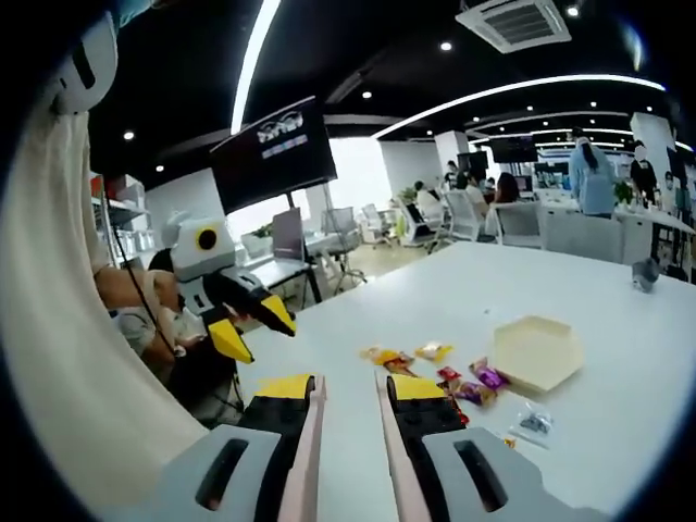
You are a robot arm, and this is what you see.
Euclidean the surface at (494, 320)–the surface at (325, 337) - 0.44 metres
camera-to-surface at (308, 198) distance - 4.72 metres
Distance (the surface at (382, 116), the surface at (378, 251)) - 2.88 metres
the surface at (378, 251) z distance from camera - 4.33 metres
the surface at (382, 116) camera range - 4.04 metres
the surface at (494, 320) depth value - 0.48 metres
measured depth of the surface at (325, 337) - 0.59 metres
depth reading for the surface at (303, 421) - 0.06 metres
